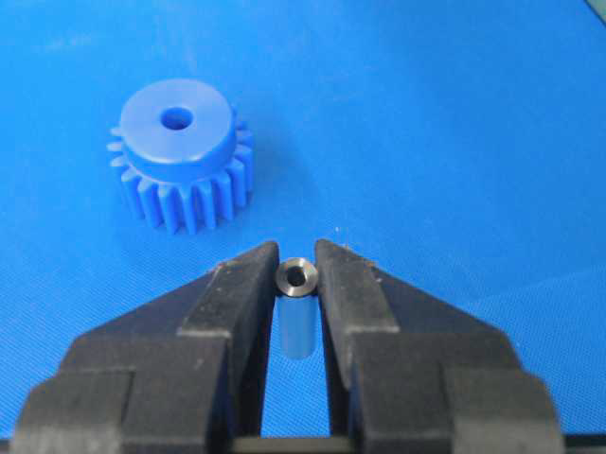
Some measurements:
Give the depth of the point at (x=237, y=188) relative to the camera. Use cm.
27.9 cm.
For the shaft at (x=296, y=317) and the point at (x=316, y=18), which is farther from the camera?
The point at (x=316, y=18).
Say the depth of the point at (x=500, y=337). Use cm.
9.2 cm.
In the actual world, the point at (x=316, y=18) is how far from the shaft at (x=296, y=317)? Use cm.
27.9 cm.
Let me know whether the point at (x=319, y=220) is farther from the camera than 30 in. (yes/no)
No.
